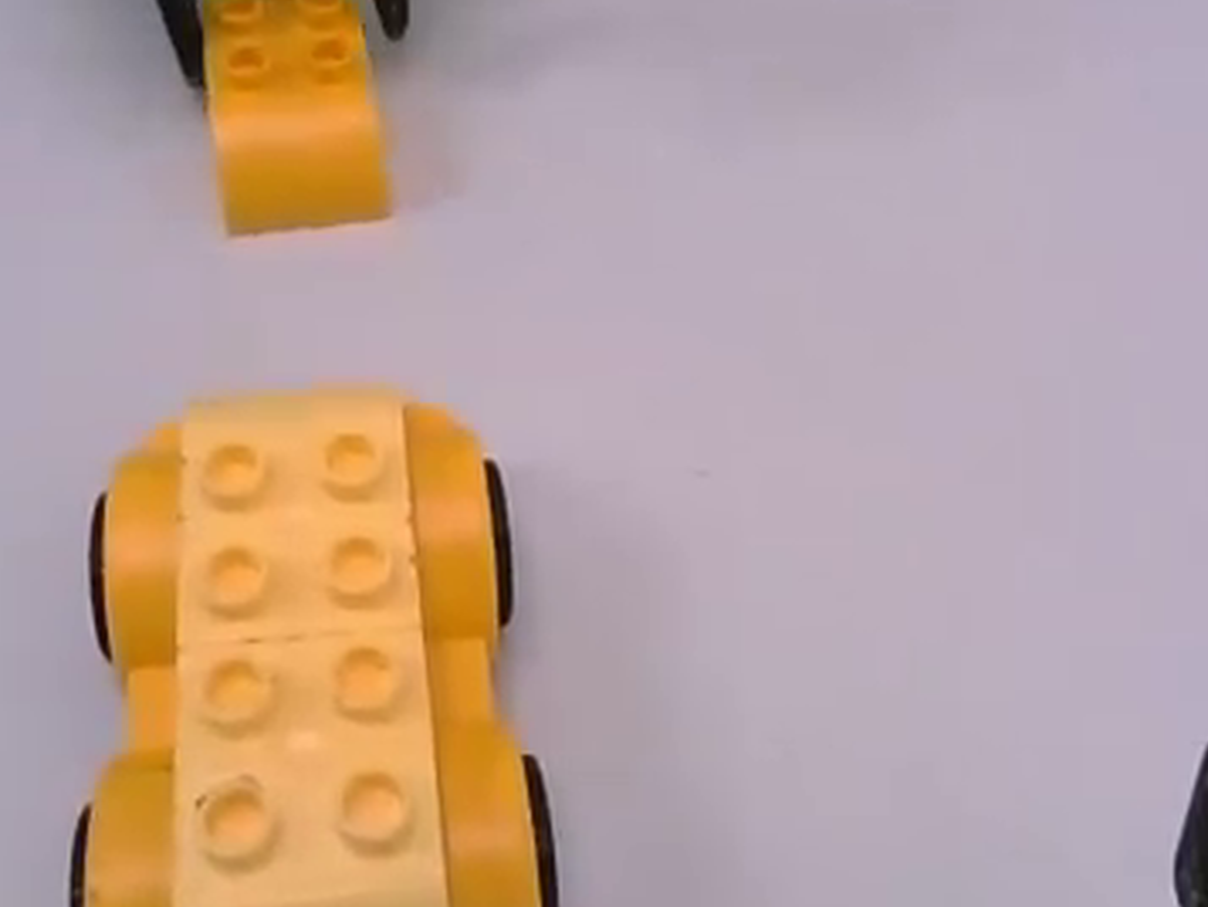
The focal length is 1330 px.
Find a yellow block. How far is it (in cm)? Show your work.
Location: (296, 120)
Edges: (207, 114), (375, 95)
Apparent span = sqrt((375 - 207)^2 + (114 - 95)^2) = 169 px
True span ≈ 3.2 cm
Depth = focal length * true span / apparent span = 1330 * 3.2 / 169 = 25.2 cm
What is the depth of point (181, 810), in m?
0.158
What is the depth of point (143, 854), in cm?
16.2
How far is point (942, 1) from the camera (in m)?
0.319
